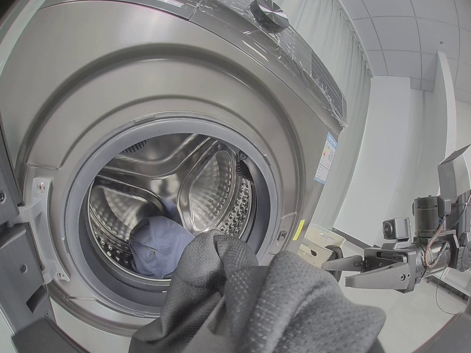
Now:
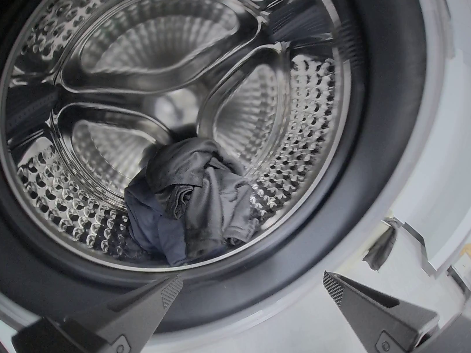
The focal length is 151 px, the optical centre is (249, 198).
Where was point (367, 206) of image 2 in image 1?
[261, 242]
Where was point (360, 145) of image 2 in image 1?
[258, 211]
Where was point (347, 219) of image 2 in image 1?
[254, 249]
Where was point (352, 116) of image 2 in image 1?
[255, 197]
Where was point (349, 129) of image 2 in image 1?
[254, 203]
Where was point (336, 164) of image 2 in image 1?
[251, 221]
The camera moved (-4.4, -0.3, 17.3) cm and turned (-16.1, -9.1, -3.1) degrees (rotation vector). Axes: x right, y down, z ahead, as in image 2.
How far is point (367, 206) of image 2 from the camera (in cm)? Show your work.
Same point in image 1: (261, 242)
Lens distortion: too large to triangulate
Depth: about 12.1 cm
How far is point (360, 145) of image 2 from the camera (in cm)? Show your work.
Same point in image 1: (258, 211)
Lens distortion: too large to triangulate
Depth: about 12.7 cm
